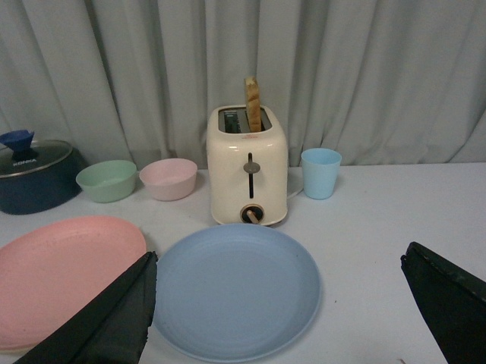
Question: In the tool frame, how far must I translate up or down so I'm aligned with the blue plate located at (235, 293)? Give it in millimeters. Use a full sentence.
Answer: The up/down move of the end effector in its own frame that lines it up with the blue plate located at (235, 293) is 256 mm down.

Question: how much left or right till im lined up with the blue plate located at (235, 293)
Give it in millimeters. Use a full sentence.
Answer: The sideways correction needed to align the end effector with the blue plate located at (235, 293) is 19 mm left.

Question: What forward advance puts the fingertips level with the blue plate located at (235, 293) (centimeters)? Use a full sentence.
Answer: In the pointing direction, the distance still to close between the jaws and the blue plate located at (235, 293) is 20 cm.

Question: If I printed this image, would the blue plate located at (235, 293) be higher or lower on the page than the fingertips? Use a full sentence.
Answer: In the image, the blue plate located at (235, 293) appears lower than the fingertips.

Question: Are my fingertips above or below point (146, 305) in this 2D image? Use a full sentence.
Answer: The fingertips appear above point (146, 305) in the 2D image.

